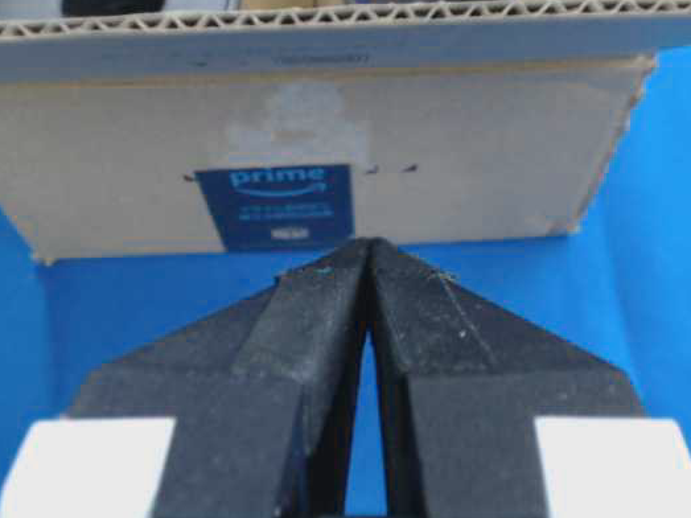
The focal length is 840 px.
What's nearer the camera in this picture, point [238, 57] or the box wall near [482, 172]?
Point [238, 57].
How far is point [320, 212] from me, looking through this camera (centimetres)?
27.7 cm.
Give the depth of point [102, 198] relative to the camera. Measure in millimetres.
266 mm.
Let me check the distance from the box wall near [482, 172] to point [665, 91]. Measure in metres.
0.114 m.
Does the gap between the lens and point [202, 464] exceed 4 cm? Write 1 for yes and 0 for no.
1
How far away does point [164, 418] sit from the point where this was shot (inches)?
2.8 in.
